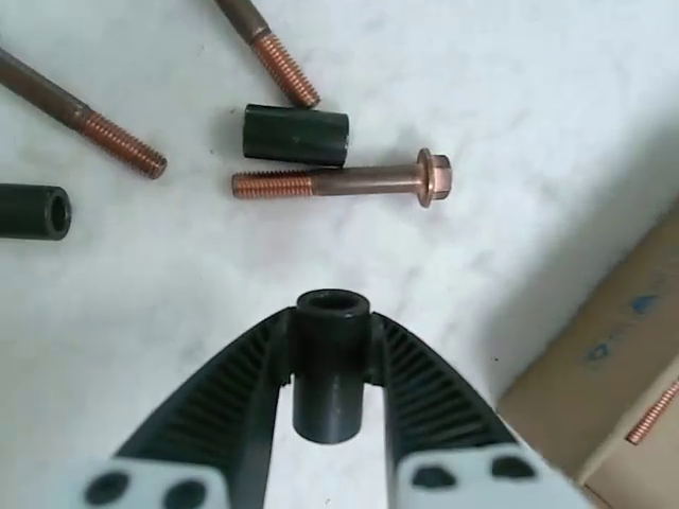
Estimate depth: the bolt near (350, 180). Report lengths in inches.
The bolt near (350, 180) is at a depth of 6.1 inches.
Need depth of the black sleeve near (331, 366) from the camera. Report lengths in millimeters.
Relative to the camera, the black sleeve near (331, 366) sits at a depth of 119 millimeters.
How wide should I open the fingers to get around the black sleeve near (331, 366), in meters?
Side to side, the width of the black sleeve near (331, 366) is about 0.020 meters.
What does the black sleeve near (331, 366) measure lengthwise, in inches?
The longest measurement of the black sleeve near (331, 366) is around 1.6 inches.
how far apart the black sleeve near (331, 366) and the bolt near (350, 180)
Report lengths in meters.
Taking depth into account, the black sleeve near (331, 366) and the bolt near (350, 180) are 0.063 meters apart.
